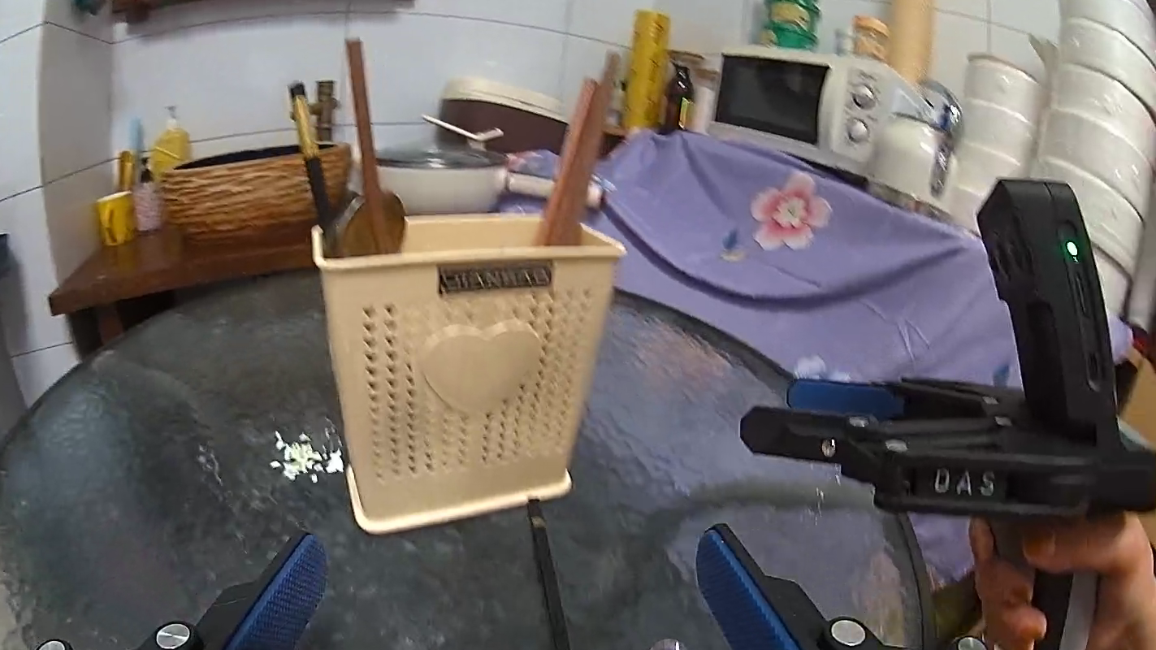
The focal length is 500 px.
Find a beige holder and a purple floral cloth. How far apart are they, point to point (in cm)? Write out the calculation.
Beige holder: pixel (465, 339), depth ≈ 22.0 cm
Purple floral cloth: pixel (840, 283), depth ≈ 66.3 cm
Offset across the image ≈ 56.6 cm
Depth offset = 66.3 - 22.0 = 44.3 cm
Total distance = sqrt(offset across the image^2 + depth offset^2) = sqrt(56.6^2 + 44.3^2) = 71.9 cm
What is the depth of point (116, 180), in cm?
80.2
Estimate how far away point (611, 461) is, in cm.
34.4
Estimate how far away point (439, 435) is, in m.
0.251
